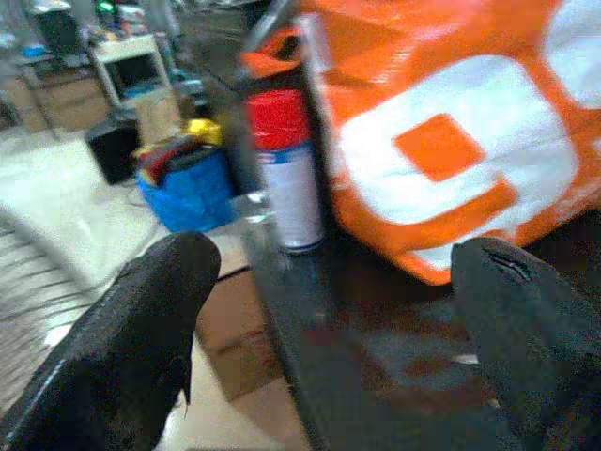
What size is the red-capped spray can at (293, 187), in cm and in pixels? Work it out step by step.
Actual span ≈ 19.8 cm
Edge pixels: (272, 90), (307, 249)
Span in pixels = √((307 - 272)² + (249 - 90)²) = 163 px
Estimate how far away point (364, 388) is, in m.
0.326
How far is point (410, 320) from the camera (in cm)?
37.0
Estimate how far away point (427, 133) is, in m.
0.310
